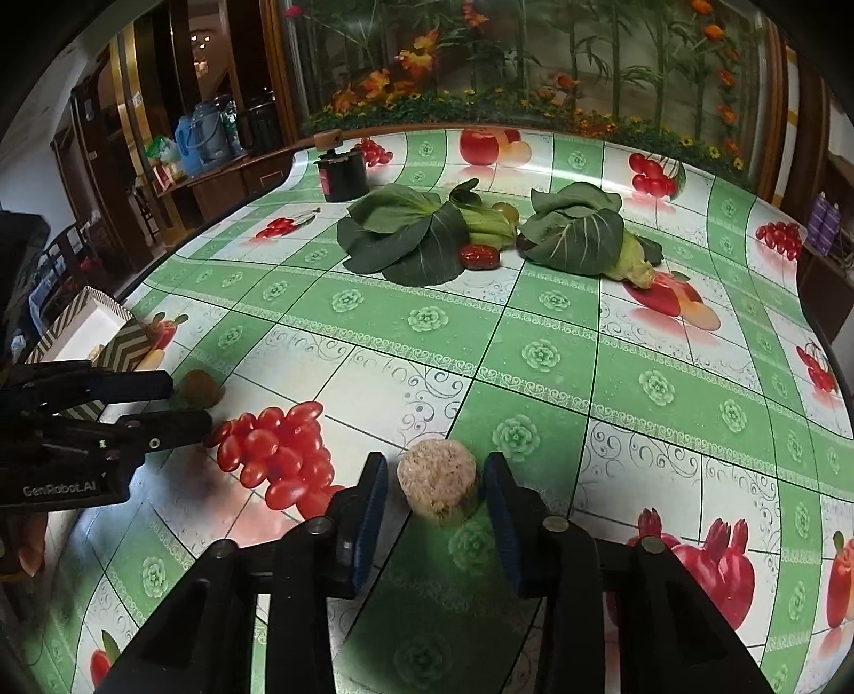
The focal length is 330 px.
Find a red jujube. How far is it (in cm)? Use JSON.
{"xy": [479, 255], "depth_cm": 21.3}
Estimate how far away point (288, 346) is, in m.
0.184
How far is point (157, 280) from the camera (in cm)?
28.8
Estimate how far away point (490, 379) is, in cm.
15.7
